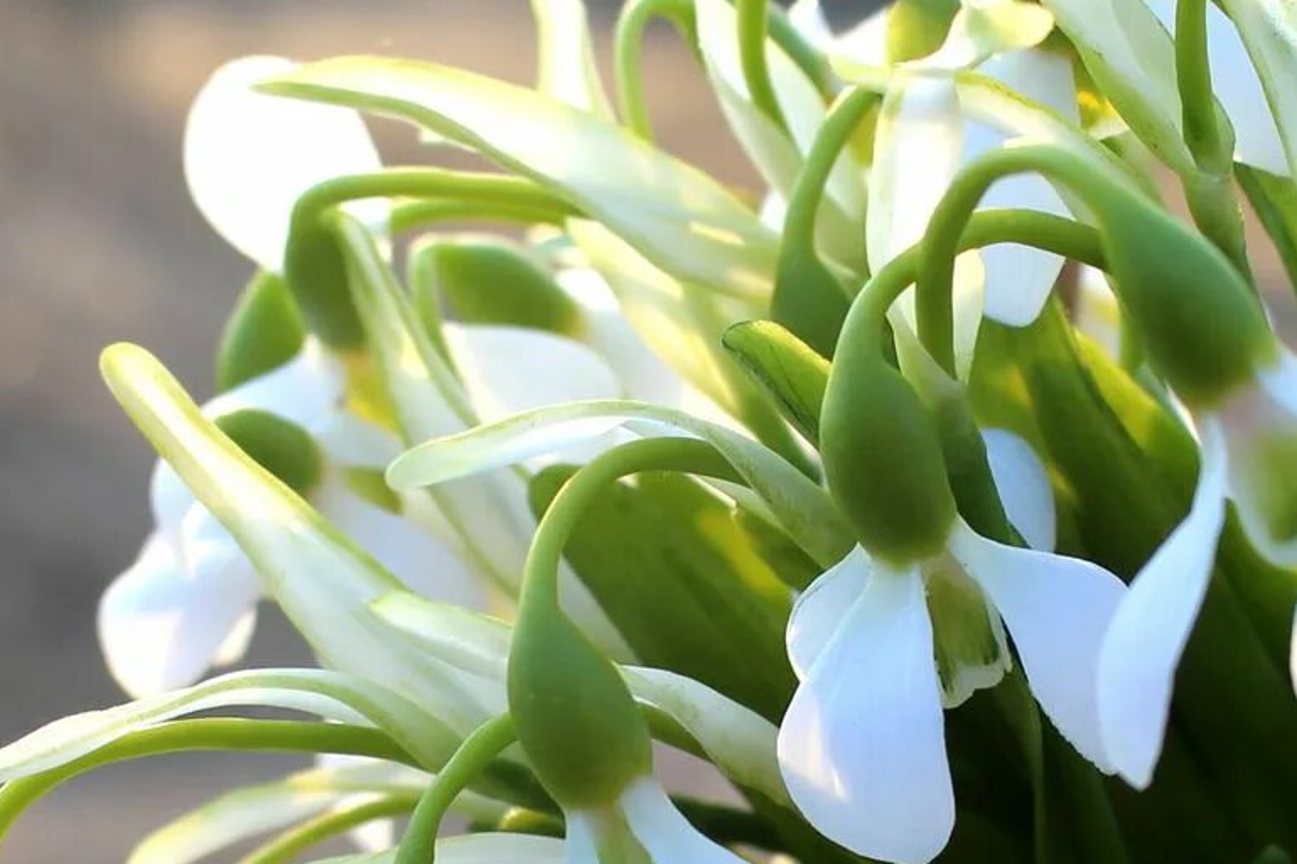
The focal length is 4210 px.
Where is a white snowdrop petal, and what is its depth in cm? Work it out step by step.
Pixel: (1161, 623)
Edge pixels: (1115, 772), (1218, 422)
Span in pixels = sqrt((1218 - 1115)^2 + (772 - 422)^2) = 365 px
Actual span ≈ 2.2 cm
Distance = focal length * actual span / span in pixels = 4210 * 2.2 / 365 = 25.4 cm
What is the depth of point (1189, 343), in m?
0.266
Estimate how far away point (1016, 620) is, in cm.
27.2
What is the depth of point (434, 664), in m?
0.304
